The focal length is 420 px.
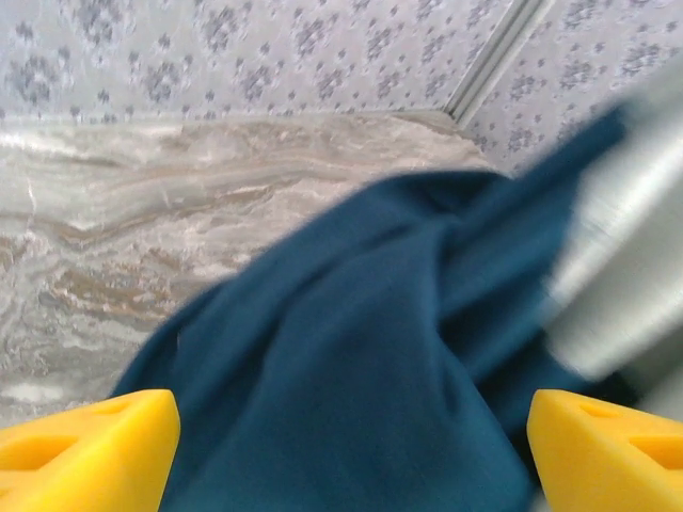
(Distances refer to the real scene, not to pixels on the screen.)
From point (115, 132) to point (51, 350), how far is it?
9.49 inches

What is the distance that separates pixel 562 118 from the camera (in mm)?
671

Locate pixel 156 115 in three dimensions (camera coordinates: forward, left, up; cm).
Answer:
(46.7, 21.4, 15.8)

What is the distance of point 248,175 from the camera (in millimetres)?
468

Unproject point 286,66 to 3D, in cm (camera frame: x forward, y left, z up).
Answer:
(52.7, 7.6, 24.0)

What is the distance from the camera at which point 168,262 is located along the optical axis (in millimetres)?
365

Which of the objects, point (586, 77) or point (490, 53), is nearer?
point (586, 77)

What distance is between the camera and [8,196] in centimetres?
34.5

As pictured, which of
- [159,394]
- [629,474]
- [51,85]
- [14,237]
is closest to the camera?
[629,474]

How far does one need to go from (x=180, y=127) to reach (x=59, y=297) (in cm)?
23.9

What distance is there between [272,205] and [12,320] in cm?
24.7

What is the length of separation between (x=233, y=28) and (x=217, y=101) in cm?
9.3

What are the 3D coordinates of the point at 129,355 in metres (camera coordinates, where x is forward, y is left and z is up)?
(0.309, 0.161, -0.074)

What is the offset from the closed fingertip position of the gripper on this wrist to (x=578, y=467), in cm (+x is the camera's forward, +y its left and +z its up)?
(-1.8, -4.1, -0.3)

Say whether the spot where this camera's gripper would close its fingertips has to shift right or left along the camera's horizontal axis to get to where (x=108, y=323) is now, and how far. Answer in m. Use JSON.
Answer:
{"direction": "left", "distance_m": 0.182}

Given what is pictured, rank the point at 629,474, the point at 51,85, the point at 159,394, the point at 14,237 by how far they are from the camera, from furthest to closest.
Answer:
1. the point at 51,85
2. the point at 14,237
3. the point at 159,394
4. the point at 629,474

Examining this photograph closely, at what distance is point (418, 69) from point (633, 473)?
694 mm

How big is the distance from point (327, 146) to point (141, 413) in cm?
50.8

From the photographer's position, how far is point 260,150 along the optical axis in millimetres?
501

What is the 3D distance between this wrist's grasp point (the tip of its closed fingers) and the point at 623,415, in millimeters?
53

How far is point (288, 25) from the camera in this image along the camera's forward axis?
18.95 inches

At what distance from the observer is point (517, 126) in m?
0.73

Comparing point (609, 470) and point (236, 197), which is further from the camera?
point (236, 197)

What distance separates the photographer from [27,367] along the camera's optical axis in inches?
10.99

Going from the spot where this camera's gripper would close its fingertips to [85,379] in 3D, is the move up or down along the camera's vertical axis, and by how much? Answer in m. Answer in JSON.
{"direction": "down", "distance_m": 0.050}

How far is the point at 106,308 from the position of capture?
32.2cm

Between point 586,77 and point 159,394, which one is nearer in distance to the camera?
point 159,394
